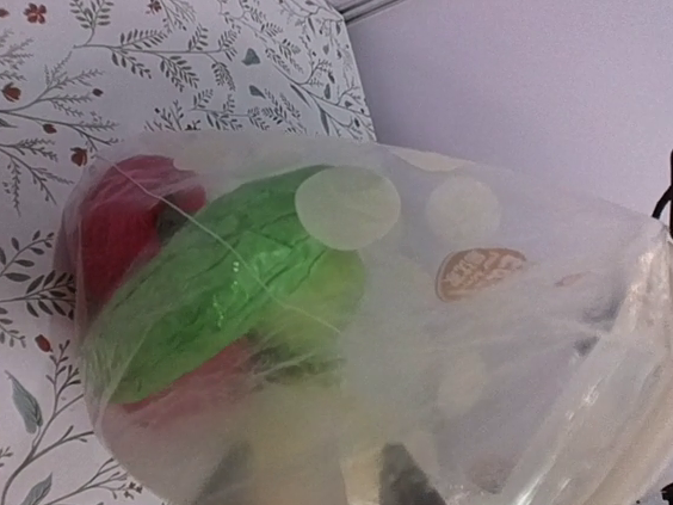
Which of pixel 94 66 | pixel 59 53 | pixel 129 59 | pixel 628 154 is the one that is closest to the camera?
pixel 59 53

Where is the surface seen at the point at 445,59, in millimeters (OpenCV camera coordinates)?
(177, -309, 588)

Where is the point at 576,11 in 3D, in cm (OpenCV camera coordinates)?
(37.7, -37.2, 48.1)

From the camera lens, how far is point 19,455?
0.132 meters

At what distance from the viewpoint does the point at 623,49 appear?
0.456m

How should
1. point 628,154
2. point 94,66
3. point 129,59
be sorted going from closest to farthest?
point 94,66 → point 129,59 → point 628,154

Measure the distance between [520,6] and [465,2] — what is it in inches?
3.60

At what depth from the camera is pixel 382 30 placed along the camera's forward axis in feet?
2.069

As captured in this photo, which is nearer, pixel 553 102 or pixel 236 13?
pixel 236 13

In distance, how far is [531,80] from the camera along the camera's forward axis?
532 millimetres

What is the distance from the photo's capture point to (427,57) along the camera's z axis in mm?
601

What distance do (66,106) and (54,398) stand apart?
16.0cm

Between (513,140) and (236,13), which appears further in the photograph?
(513,140)

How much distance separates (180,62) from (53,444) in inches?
10.72

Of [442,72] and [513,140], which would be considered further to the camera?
[442,72]

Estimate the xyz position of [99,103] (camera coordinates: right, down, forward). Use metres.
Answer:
(-0.144, -0.092, 0.209)

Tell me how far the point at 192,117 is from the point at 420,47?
0.474 metres

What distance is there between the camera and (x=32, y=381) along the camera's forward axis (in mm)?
149

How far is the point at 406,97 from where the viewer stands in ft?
2.050

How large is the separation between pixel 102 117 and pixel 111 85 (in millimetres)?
27

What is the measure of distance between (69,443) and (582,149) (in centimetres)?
65.1

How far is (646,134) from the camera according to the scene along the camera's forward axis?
45.8 centimetres

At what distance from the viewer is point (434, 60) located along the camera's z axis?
1.959 ft
